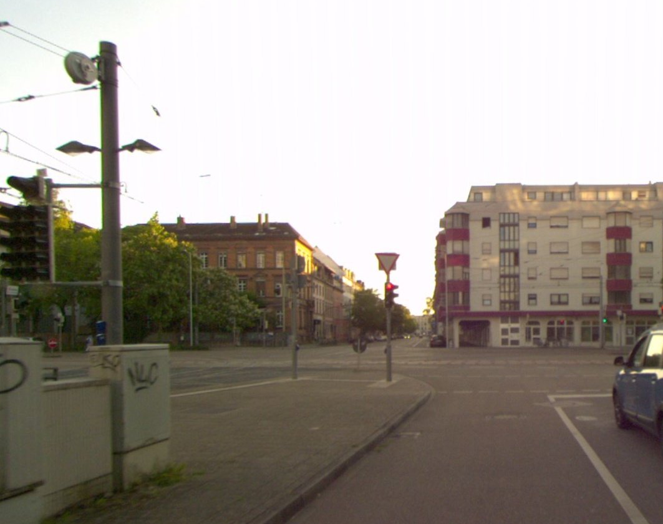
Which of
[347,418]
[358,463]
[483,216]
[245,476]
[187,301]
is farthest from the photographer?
[187,301]

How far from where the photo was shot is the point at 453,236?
60.5m

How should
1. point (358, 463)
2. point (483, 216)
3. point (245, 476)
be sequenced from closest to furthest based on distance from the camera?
1. point (245, 476)
2. point (358, 463)
3. point (483, 216)

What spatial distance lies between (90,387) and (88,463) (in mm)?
688

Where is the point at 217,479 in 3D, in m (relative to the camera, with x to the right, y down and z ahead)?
(-1.19, 2.46, 6.76)

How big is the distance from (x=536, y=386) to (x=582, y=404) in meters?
4.61

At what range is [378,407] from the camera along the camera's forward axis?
483 inches

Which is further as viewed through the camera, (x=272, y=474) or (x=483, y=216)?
(x=483, y=216)

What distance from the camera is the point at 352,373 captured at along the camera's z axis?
863 inches

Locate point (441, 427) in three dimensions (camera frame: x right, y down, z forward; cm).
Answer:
(205, 301, 1003)

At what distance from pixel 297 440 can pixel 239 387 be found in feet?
29.1

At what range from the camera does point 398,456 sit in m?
7.91

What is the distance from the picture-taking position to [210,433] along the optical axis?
32.4 feet

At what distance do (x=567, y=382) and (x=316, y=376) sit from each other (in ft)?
29.1

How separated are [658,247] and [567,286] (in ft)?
34.8

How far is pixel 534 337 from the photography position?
57.2 meters

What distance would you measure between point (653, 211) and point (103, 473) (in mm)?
61386

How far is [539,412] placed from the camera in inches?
449

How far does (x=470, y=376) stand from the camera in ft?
66.3

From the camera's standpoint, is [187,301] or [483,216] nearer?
[483,216]

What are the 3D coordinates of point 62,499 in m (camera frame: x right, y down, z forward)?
(-2.06, 1.95, 5.17)

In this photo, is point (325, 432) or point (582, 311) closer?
point (325, 432)

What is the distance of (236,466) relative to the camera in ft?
24.2
